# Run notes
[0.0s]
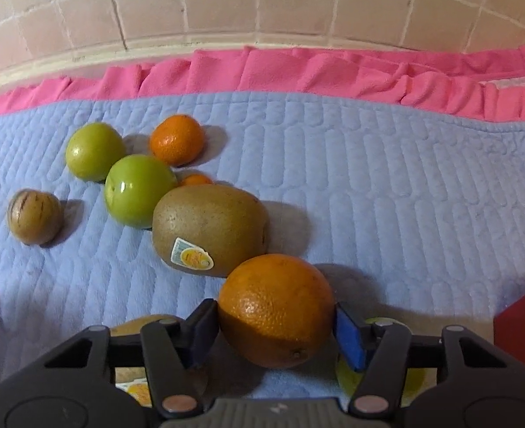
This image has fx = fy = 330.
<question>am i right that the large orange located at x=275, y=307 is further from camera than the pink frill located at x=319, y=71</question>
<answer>no</answer>
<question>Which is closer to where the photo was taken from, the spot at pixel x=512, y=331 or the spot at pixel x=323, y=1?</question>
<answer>spot at pixel x=512, y=331</answer>
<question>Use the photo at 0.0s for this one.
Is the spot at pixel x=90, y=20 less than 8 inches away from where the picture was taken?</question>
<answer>no</answer>
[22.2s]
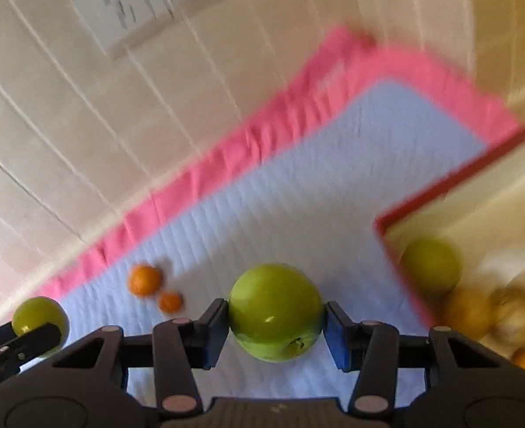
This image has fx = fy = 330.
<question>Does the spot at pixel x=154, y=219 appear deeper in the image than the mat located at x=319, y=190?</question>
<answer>yes</answer>
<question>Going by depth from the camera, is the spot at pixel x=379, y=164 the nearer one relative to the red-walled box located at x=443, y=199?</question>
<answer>no</answer>
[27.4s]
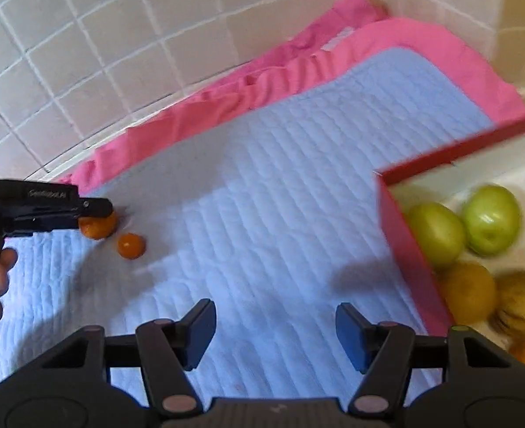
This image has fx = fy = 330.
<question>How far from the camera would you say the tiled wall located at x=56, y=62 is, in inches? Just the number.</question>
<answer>11.7</answer>
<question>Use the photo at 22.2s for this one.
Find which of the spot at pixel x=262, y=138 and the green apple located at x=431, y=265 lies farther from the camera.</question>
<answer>spot at pixel x=262, y=138</answer>
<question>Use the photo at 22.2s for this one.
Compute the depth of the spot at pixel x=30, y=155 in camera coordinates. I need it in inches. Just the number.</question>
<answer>13.5</answer>
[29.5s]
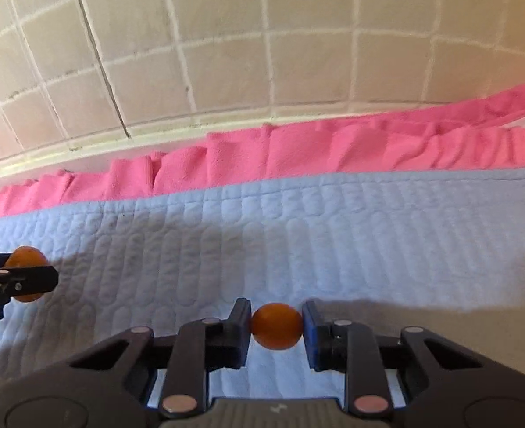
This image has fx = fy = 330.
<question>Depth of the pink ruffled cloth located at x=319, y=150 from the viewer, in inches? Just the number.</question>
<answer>10.7</answer>
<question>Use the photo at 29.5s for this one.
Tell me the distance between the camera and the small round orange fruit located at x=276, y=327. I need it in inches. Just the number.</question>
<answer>4.9</answer>
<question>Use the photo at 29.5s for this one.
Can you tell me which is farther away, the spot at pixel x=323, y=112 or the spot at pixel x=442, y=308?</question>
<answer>spot at pixel x=323, y=112</answer>
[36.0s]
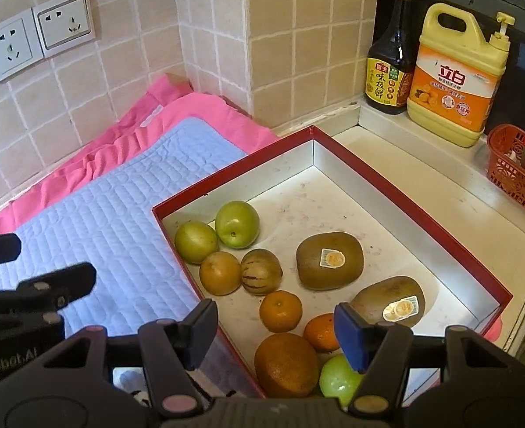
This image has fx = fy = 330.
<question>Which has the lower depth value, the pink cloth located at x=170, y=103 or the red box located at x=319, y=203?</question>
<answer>red box</answer>
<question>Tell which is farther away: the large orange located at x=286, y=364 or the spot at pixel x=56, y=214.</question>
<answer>spot at pixel x=56, y=214</answer>
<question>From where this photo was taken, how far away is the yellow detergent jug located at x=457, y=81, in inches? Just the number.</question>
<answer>16.4</answer>
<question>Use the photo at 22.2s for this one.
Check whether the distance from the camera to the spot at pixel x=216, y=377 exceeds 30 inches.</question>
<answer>no</answer>
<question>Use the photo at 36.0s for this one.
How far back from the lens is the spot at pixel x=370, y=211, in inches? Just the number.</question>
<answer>14.8</answer>
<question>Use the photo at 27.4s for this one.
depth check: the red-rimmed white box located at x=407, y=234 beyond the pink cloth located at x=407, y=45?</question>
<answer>no</answer>
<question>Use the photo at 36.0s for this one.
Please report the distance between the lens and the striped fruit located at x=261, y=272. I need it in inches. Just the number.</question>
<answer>12.2</answer>
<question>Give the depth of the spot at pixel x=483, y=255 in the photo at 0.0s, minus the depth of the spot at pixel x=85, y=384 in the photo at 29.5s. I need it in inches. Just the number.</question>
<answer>5.5</answer>
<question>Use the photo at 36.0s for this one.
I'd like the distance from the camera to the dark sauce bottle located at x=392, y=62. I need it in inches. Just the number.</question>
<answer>19.0</answer>
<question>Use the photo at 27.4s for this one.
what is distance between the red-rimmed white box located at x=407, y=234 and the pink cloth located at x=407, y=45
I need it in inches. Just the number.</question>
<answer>9.7</answer>
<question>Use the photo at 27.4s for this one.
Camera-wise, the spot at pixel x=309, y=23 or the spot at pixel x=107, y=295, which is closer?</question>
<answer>spot at pixel x=107, y=295</answer>
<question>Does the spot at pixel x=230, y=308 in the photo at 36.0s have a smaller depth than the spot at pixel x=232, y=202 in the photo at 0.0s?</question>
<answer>no</answer>
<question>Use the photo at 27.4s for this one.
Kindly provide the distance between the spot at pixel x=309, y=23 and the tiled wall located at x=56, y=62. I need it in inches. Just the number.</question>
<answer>12.5</answer>
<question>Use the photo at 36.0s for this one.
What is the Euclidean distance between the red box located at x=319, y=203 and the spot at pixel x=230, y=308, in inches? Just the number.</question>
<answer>6.6</answer>
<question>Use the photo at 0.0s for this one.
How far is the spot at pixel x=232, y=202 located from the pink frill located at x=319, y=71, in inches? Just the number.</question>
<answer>6.9</answer>
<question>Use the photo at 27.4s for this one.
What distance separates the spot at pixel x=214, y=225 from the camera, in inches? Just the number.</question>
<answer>11.3</answer>
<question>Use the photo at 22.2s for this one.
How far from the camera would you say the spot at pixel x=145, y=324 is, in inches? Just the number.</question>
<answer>13.2</answer>
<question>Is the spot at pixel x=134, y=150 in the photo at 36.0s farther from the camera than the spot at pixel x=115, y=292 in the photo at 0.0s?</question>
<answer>yes</answer>
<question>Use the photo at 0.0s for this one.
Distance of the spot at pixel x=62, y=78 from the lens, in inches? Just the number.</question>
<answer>12.5</answer>
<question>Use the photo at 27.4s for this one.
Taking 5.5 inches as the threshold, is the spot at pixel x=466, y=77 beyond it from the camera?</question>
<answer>yes</answer>
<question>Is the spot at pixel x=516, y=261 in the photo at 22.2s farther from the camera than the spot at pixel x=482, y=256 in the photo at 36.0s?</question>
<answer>no</answer>
